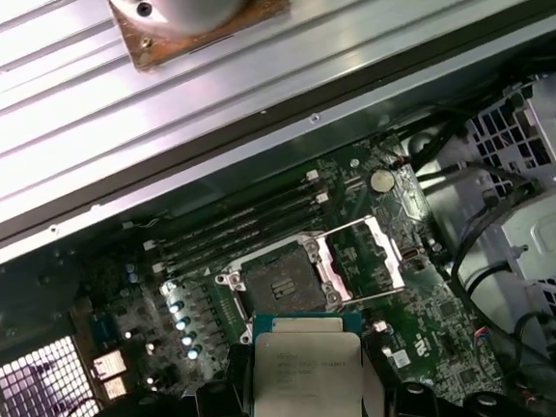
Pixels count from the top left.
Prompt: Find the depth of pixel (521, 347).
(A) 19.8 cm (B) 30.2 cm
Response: B

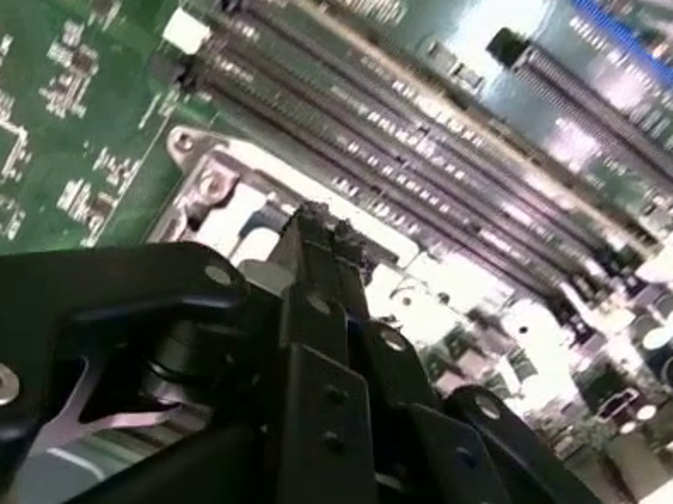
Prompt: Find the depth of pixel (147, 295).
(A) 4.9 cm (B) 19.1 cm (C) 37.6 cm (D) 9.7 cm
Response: D

